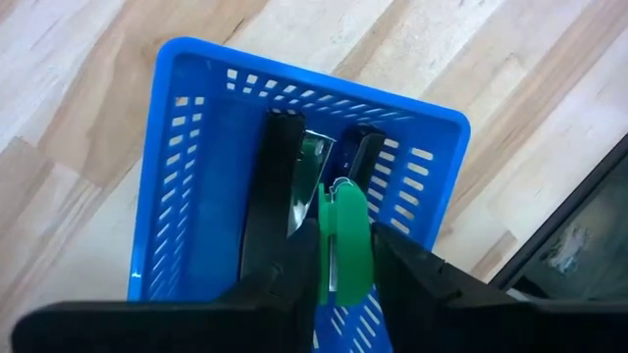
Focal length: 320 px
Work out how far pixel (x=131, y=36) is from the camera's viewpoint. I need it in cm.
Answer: 14.7 cm
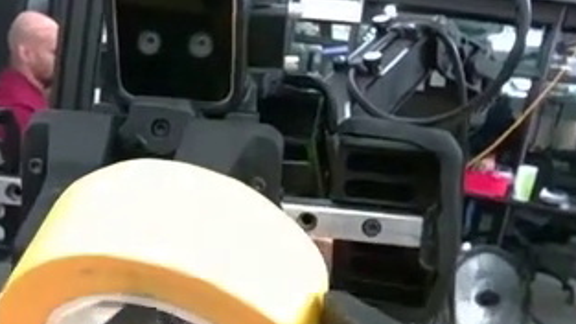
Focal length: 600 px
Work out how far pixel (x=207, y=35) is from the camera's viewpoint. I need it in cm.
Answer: 18.8 cm
